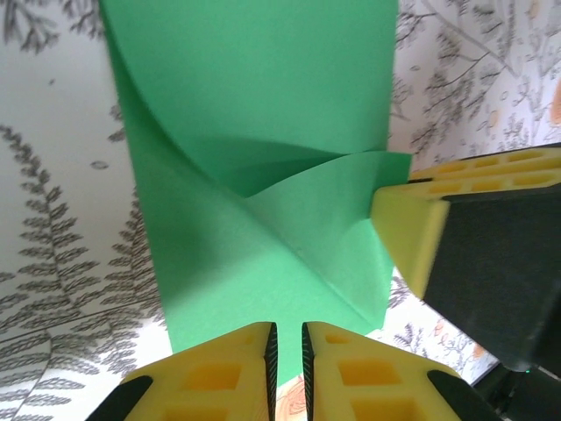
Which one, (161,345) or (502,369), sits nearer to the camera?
(161,345)

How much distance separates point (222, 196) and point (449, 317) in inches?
3.17

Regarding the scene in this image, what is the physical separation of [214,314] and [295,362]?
2.12 inches

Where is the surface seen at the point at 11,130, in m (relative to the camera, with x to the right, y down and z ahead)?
(-0.054, -0.016, 0.068)

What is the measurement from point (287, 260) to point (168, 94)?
0.224 ft

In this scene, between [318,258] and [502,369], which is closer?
[318,258]

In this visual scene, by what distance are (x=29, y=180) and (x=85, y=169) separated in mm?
11

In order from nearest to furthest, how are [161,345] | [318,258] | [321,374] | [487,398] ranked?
[321,374] < [161,345] < [318,258] < [487,398]

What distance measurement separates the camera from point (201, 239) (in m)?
0.101

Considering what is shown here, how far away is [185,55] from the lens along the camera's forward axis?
0.082 metres

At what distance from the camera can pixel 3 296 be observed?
0.248 ft

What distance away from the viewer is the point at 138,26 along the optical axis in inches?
2.94

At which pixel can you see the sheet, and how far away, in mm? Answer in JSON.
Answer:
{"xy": [254, 105], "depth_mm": 97}

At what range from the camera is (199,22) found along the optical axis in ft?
0.268

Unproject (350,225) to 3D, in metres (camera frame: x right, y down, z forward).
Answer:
(0.026, 0.006, 0.134)

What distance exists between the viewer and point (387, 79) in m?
0.125

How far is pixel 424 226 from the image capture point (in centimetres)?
10.4

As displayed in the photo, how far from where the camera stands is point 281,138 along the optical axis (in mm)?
106
